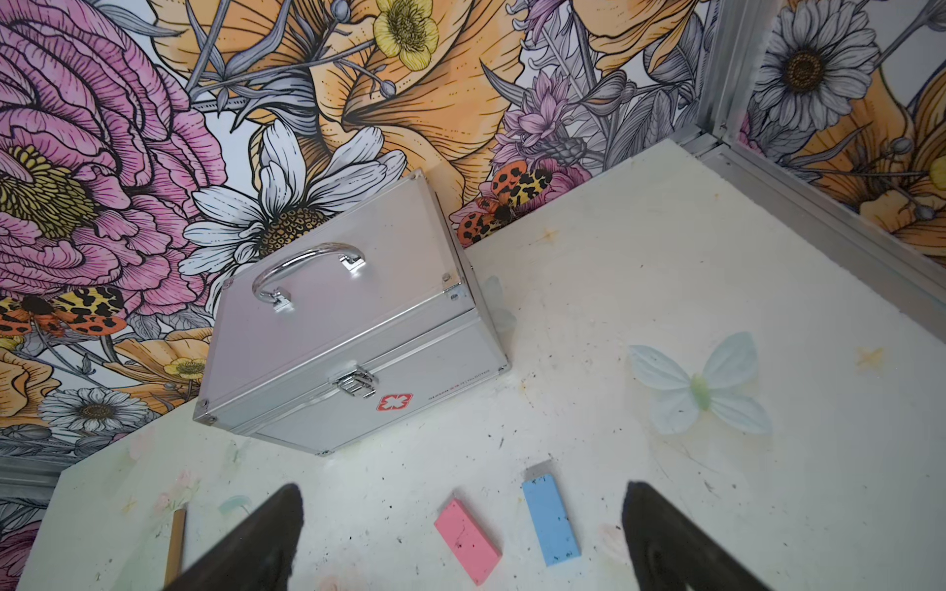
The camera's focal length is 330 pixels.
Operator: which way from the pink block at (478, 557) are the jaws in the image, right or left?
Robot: Left
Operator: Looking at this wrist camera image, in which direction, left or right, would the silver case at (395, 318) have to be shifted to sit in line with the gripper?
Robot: Right
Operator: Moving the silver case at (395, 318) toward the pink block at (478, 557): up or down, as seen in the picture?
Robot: Down
